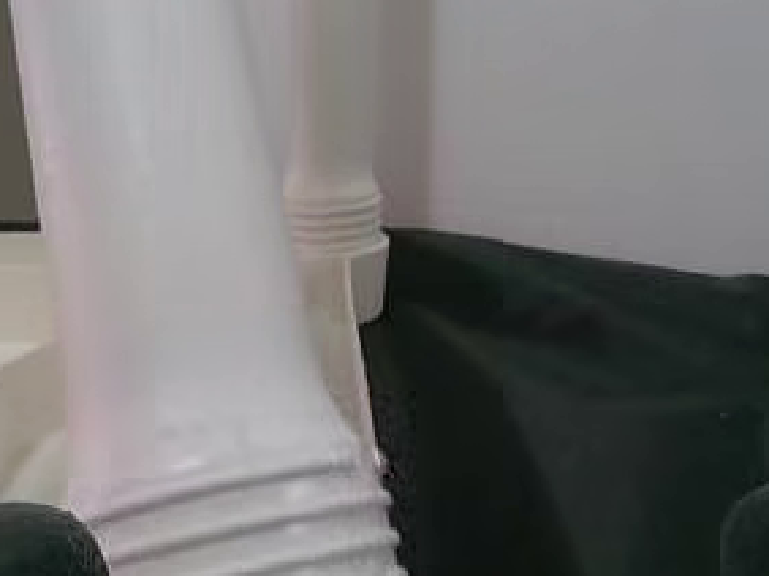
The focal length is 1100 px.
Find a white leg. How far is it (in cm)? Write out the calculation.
Pixel: (332, 183)
Opposite edges: (295, 52), (376, 50)
Size in pixels = √((376 − 295)² + (52 − 50)²) = 81 px
Actual size ≈ 3.6 cm
Distance from the camera = focal length × actual size ÷ size in pixels = 1100 × 3.6 ÷ 81 = 48.9 cm
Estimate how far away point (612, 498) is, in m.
0.358
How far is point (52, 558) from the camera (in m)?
0.089
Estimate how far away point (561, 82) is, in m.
0.471
